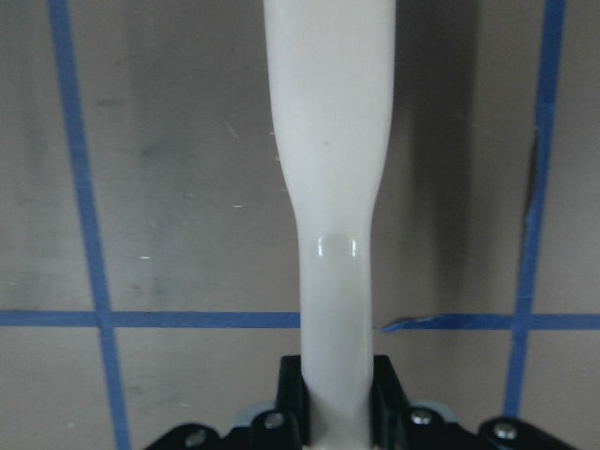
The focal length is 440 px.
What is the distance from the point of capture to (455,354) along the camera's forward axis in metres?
0.25

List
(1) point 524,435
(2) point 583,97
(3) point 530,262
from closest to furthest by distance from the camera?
(1) point 524,435 < (2) point 583,97 < (3) point 530,262

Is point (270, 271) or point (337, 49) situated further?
point (270, 271)

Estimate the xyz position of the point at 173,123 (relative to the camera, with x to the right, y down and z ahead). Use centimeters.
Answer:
(-6.5, -5.2, 22.1)

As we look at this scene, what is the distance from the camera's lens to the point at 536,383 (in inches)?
9.95

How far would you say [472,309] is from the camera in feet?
0.79

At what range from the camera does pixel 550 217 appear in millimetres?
227

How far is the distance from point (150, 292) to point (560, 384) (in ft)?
0.80

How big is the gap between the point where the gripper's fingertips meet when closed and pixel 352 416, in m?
0.03

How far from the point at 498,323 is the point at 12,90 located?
0.29 metres

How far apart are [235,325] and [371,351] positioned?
0.13m

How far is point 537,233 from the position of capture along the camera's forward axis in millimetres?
229

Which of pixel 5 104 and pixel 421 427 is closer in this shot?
pixel 421 427

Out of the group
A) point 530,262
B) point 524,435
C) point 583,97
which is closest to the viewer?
point 524,435

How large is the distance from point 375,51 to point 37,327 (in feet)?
0.80

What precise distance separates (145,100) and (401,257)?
15.5 centimetres

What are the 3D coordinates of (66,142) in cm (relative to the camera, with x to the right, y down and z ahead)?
(-12.2, -4.4, 22.5)

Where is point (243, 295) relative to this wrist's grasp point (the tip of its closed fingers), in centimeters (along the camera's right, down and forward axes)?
(-4.5, -1.9, 8.4)

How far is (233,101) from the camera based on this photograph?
0.712ft

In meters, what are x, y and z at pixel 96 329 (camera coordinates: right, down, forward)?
(-0.119, 0.060, 0.252)

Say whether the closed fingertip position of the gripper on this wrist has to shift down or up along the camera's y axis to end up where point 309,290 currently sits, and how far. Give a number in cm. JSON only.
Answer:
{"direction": "up", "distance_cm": 3.9}

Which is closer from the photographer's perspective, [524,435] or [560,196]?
[524,435]

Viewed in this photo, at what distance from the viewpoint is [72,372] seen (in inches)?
10.27

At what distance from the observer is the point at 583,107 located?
211 millimetres

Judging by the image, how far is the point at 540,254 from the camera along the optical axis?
0.762 feet

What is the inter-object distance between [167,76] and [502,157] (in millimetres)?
172

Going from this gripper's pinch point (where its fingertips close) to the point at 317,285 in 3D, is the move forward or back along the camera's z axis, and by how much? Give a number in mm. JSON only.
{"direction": "back", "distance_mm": 31}
